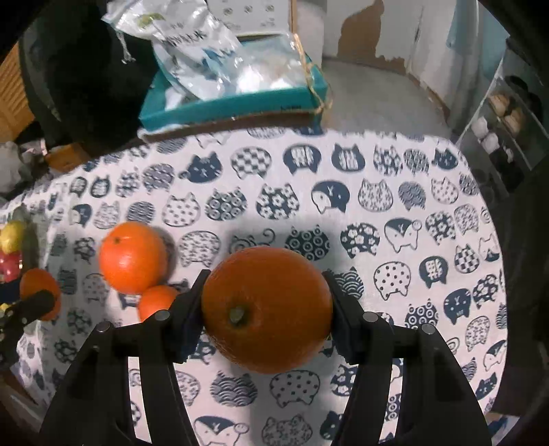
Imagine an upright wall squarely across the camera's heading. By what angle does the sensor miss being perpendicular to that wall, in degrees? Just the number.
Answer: 24
